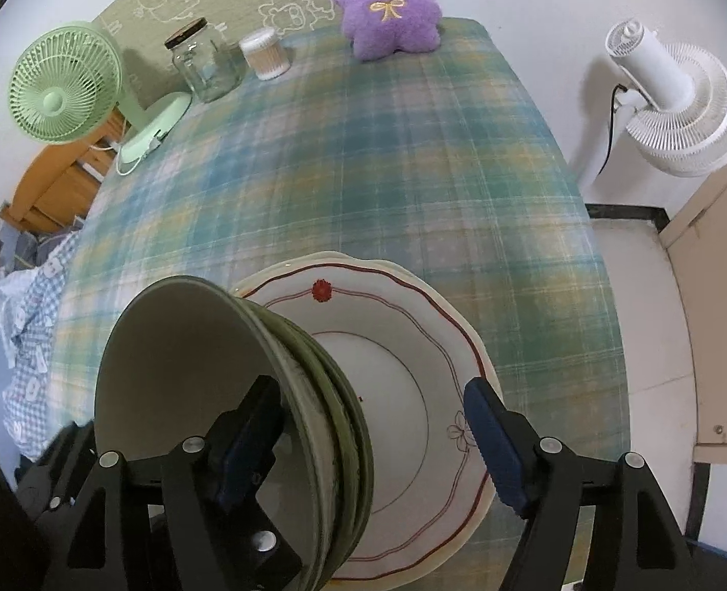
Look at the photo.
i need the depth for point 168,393 12.3 centimeters
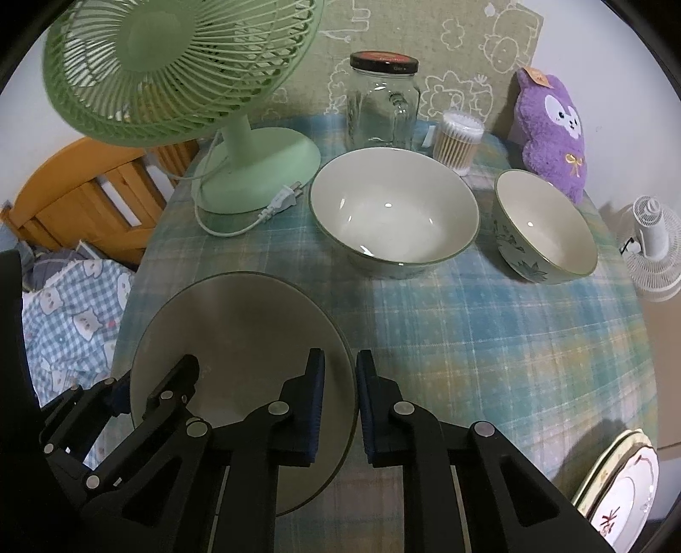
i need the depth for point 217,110 14.8 centimeters
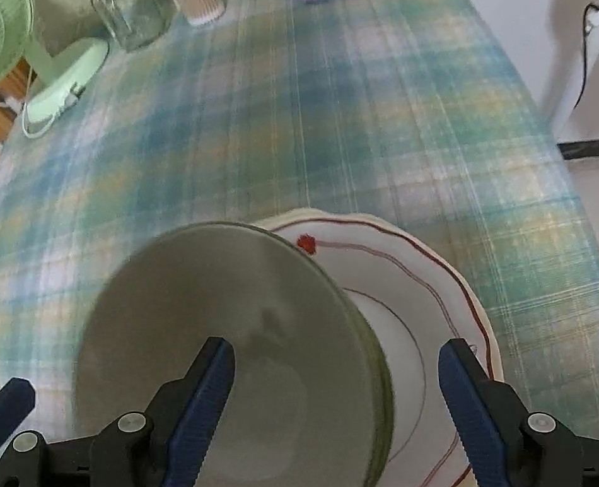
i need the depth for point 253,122 34.4 centimeters
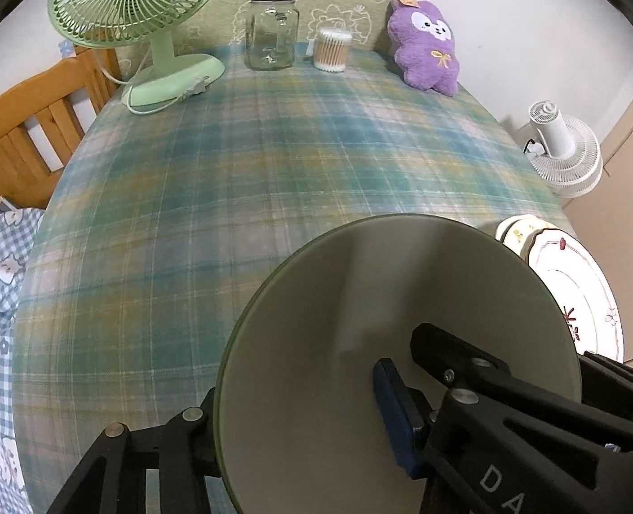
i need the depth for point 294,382 9.2 centimeters
